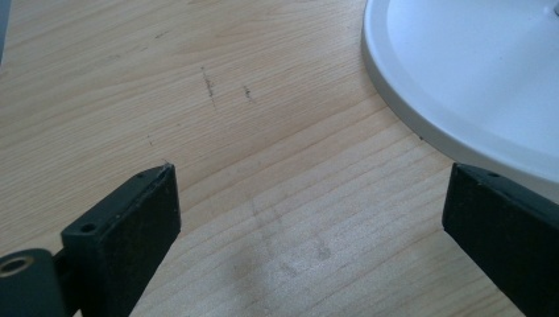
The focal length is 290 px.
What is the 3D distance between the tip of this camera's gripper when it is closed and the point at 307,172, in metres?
0.028

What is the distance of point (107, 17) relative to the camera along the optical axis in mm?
246

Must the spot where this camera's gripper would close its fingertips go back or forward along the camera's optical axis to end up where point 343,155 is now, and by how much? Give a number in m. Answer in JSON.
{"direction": "forward", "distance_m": 0.029}

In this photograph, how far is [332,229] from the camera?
125mm

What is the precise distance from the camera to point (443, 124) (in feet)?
0.423

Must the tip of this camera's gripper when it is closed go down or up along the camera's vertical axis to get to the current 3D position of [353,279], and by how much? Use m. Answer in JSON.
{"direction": "down", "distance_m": 0.041}

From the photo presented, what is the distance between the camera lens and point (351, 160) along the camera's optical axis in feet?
0.459

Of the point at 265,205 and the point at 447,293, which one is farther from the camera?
the point at 265,205

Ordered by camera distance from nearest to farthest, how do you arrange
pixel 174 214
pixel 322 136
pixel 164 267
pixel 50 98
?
pixel 174 214
pixel 164 267
pixel 322 136
pixel 50 98

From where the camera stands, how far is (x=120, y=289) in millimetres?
66

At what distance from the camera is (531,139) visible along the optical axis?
119 millimetres

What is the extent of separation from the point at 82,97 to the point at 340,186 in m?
0.187

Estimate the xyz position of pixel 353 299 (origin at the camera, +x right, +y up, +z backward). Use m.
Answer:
(0.029, -0.054, -0.110)

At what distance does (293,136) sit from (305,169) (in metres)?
0.021

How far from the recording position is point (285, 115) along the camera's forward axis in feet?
0.526

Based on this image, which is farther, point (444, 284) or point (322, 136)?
point (322, 136)

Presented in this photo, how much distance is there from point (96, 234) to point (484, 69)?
0.173m

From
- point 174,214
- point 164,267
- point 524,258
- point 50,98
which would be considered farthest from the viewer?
point 50,98

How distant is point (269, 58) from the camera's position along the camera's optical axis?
0.185 m

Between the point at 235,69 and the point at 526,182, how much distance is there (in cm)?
16.2

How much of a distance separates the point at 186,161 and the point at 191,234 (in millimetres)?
41

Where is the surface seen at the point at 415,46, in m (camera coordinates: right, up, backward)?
(0.074, 0.061, -0.156)

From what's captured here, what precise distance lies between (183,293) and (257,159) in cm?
7.0

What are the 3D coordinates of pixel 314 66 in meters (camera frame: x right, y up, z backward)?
(0.021, 0.056, -0.175)

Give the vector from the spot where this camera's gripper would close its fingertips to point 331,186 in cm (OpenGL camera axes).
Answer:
(1.5, -0.6, -2.2)

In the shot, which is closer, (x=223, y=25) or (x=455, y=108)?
(x=455, y=108)

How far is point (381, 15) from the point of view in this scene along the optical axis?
0.170 meters
